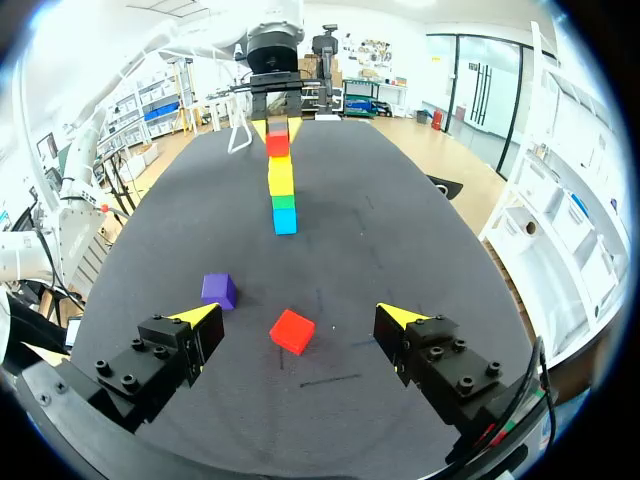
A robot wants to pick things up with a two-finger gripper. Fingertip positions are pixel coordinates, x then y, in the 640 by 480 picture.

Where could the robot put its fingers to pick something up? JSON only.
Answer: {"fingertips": [[271, 324], [318, 349]]}

